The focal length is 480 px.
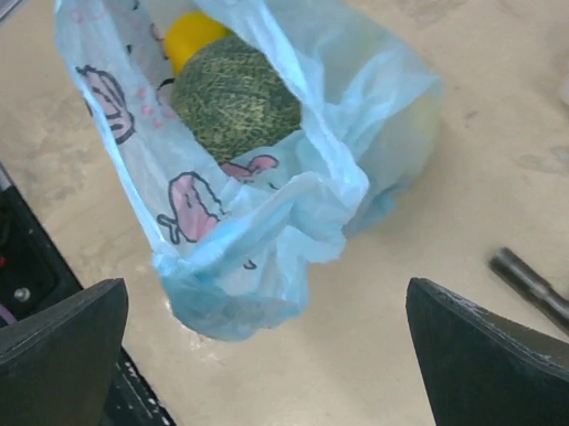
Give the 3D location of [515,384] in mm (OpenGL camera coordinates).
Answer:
(40, -30, -85)

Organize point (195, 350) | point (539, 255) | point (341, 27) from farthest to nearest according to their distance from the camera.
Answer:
point (195, 350) → point (539, 255) → point (341, 27)

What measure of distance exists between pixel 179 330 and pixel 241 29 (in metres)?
0.279

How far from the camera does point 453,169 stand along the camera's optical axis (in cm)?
40.8

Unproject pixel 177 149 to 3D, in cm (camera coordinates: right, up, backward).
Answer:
(-5.6, 3.3, -24.7)

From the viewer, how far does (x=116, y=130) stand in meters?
0.227

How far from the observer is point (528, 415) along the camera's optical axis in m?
0.081

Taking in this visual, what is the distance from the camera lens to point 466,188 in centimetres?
40.3

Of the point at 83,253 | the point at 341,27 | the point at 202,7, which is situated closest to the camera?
the point at 202,7

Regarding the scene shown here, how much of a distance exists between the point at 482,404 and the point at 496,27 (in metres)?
0.415

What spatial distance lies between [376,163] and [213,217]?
12.5 centimetres

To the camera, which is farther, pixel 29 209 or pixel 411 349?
pixel 29 209

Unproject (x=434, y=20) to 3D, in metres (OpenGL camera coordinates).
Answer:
(0.138, 0.178, -0.442)

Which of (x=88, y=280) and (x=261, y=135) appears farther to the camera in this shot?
(x=88, y=280)

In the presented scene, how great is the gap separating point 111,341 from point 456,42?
0.410 meters

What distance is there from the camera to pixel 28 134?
52.1 centimetres

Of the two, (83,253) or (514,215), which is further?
(83,253)

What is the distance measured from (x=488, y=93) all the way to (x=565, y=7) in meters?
0.102

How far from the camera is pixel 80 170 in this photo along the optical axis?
49.5 cm

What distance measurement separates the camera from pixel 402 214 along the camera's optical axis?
409mm

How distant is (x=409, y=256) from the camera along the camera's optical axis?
1.315 feet

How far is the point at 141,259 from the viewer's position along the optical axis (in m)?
0.455

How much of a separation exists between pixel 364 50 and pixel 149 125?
151 millimetres
